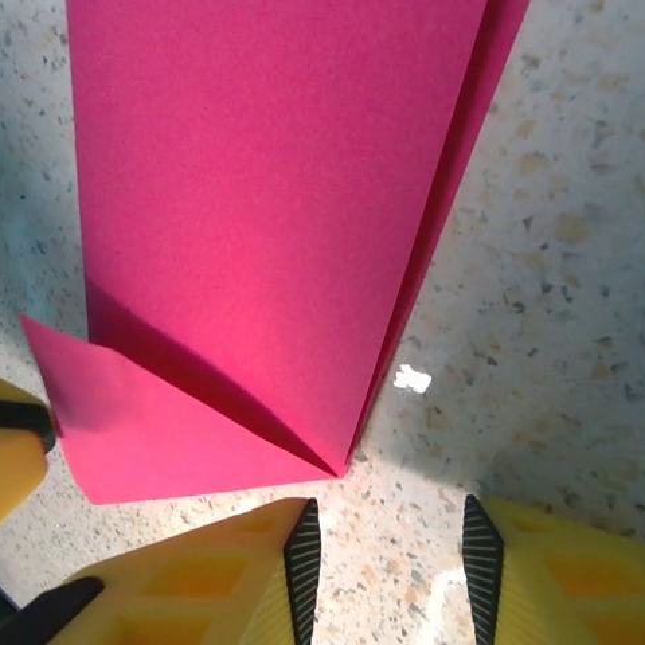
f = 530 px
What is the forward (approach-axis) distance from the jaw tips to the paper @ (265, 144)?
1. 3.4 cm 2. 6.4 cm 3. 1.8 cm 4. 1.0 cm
1. 3.4 cm
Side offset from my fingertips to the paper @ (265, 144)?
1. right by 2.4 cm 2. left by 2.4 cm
2. left by 2.4 cm
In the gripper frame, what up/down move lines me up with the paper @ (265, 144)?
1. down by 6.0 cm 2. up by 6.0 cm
2. up by 6.0 cm
